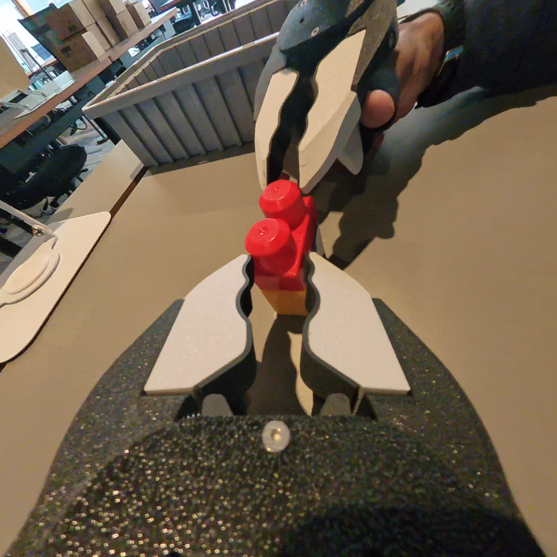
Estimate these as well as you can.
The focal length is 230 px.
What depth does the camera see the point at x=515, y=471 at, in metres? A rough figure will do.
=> 0.11 metres.
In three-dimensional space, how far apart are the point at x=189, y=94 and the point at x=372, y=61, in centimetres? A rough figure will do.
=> 28 centimetres.
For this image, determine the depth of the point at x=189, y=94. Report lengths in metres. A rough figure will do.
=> 0.30 metres.
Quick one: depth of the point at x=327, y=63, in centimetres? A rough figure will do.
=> 14 centimetres.
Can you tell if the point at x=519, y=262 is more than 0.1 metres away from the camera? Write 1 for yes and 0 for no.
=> 1
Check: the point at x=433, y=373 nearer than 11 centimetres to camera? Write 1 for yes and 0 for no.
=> 1
